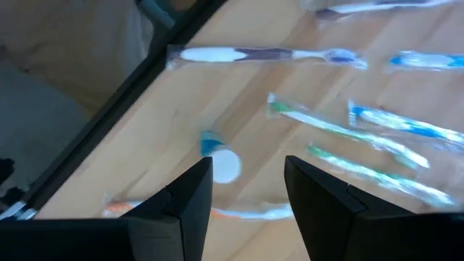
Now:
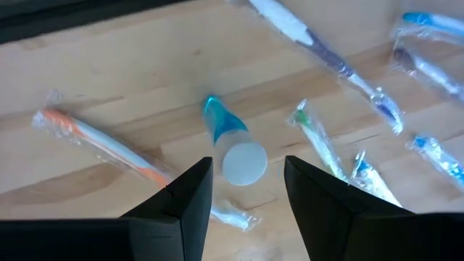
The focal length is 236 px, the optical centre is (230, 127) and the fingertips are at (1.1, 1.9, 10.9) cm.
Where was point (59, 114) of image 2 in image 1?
[115, 204]
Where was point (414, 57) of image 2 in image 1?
[333, 8]
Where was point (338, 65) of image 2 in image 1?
[276, 55]
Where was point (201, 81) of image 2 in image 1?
[191, 127]
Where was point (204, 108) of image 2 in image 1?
[203, 143]
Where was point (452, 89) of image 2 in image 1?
[387, 6]
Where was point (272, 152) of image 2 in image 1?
[274, 143]
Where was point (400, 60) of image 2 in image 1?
[324, 17]
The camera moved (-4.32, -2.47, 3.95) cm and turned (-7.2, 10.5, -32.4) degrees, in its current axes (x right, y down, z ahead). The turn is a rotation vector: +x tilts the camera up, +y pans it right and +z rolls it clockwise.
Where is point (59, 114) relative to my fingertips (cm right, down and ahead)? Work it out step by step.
Match in image 1: (115, 204)
Lens distortion: small
Without the rotation = (115, 204) rotated by (7.2, -10.5, 32.4) degrees = (41, 88)
Parallax in y = 88 - 114 = -26 px
Pixels from centre = 88 - 127 = -39 px
Depth = (focal length * move down - pixels from centre * move ahead) / parallax = (236 * (-2.47) - (-39) * 3.95) / (-26) = (-582.92 - (-154.05)) / (-26) = -428.87 / (-26) = 16.5 cm
Right of the camera ~ -12.2 cm
Down from the camera ~ -1.0 cm
Offset = (right, down, depth) - fingertips = (-12.2, -1.0, 16.5) - (1.1, 1.9, 10.9) = (-13.3, -2.9, 5.6) cm
Between the fingers? no
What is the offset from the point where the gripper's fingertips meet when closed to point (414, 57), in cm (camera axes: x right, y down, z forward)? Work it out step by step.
Match in image 1: (333, 8)
Lens distortion: small
Without the rotation = (333, 8) rotated by (7.2, -10.5, 32.4) degrees = (344, 44)
Parallax in x = 344 - 414 = -70 px
Pixels from centre = 344 - 230 = 114 px
Depth = (focal length * move right - pixels from centre * move ahead) / parallax = (236 * (-4.32) - 114 * 3.95) / (-70) = (-1019.52 - 450.3) / (-70) = -1469.82 / (-70) = 21.0 cm
Right of the camera ~ 16.6 cm
Down from the camera ~ -6.3 cm
Offset = (right, down, depth) - fingertips = (16.6, -6.3, 21.0) - (1.1, 1.9, 10.9) = (15.5, -8.2, 10.1) cm
Between the fingers? no
